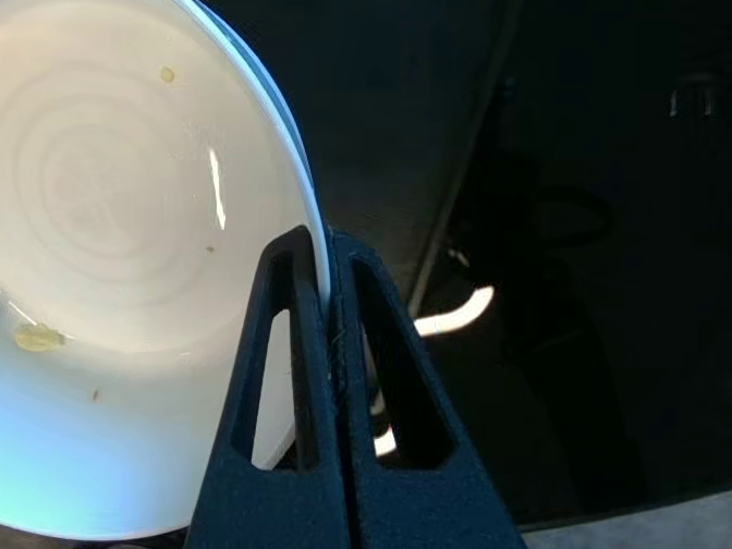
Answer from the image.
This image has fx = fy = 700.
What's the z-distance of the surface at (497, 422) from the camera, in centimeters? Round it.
~29cm
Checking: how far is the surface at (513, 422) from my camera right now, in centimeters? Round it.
~29cm
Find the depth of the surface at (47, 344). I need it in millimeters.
~175mm
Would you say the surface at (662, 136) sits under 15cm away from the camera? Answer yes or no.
no
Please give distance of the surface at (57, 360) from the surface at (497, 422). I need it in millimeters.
~178mm
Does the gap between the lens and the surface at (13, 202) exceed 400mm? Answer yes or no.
no
